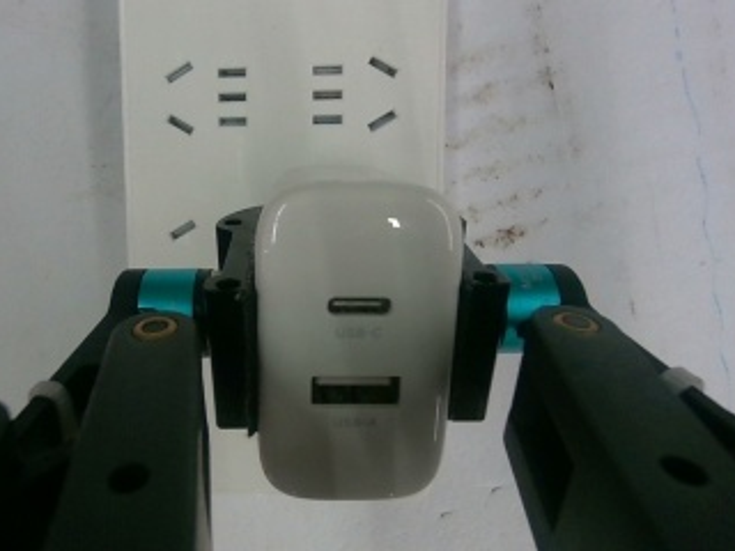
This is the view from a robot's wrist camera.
Q1. Planning a pinch grasp: is the white USB charger at [357, 345] narrower than the 2 centimeters finger gap? Return a boolean.
A1. false

Q2. how long the white USB charger at [357, 345] in real life
A2. ~5.6 centimeters

